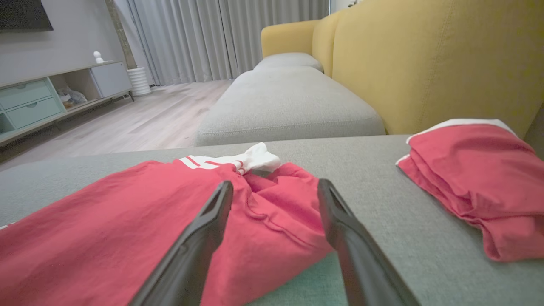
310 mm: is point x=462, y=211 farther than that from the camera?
Nope.

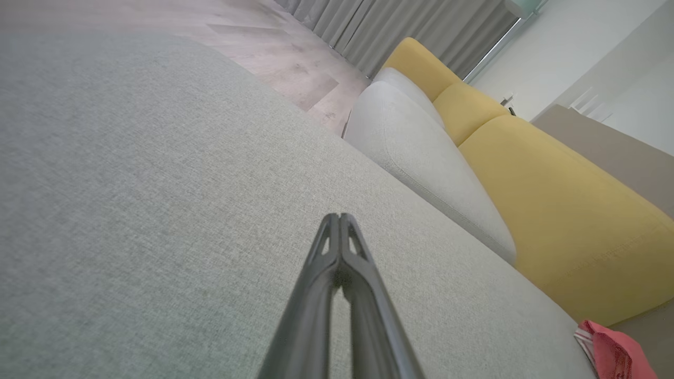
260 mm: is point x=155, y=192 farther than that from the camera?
Nope.

